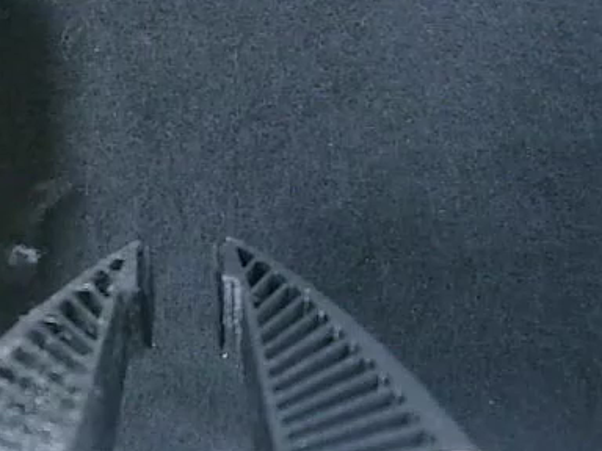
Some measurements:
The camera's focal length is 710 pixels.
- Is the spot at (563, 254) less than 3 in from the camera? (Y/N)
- N
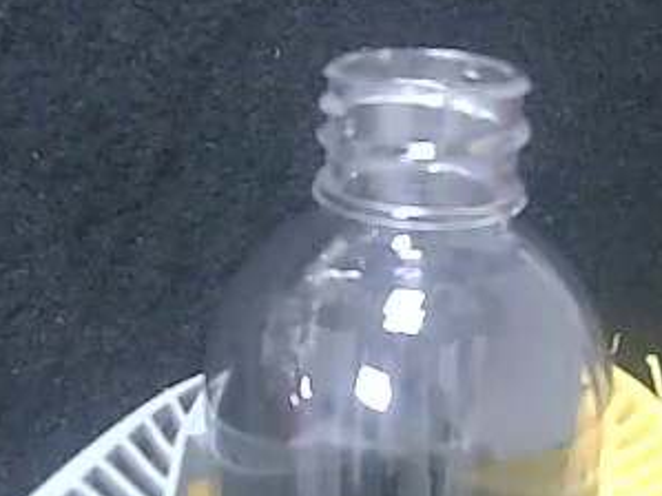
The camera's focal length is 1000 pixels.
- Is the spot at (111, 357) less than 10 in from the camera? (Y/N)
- Y
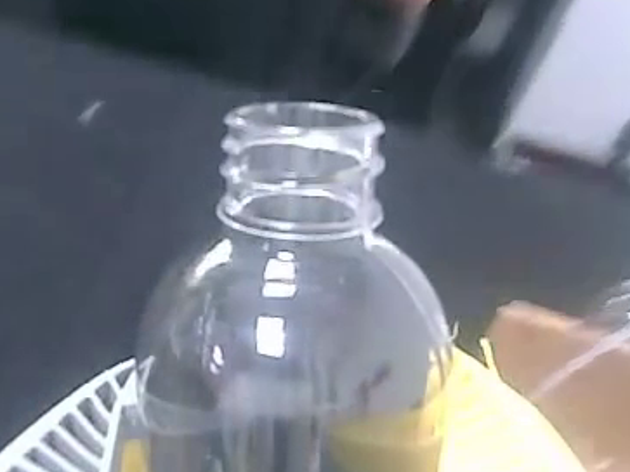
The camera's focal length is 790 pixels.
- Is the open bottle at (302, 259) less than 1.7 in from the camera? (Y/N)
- N
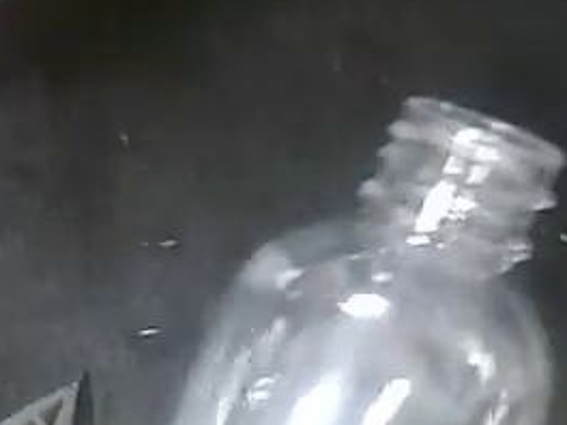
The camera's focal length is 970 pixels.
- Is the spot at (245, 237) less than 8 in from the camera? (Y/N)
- Y
